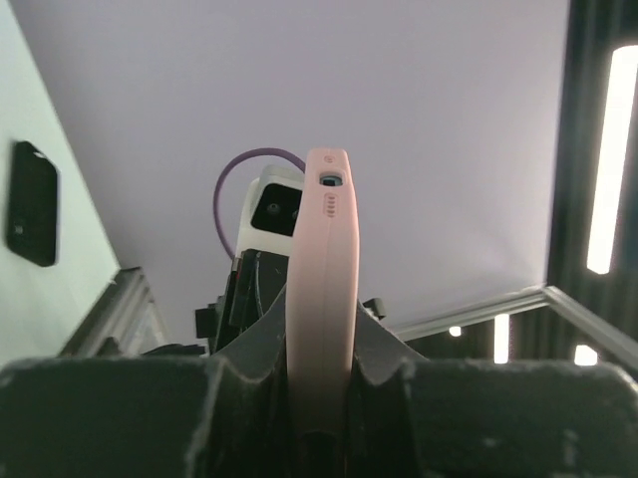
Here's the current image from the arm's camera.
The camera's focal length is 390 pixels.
Prompt: distance camera point 478,170
(Unit: cm)
Response: approx. 83.1 cm

Prompt: As seen in the photo, which lies farther from the camera: point 161,353 or point 491,328?
Response: point 491,328

Prompt: Point 612,251 or point 278,130: which one is farther away from the camera?
Response: point 612,251

Prompt: When you look at this picture and think about how far things are from the camera, which would you say is nearer, point 226,162 or point 419,213?
Response: point 226,162

Prompt: Checking: how far is point 419,213 from point 161,353? (Unit: cm)
Response: approx. 57.8 cm

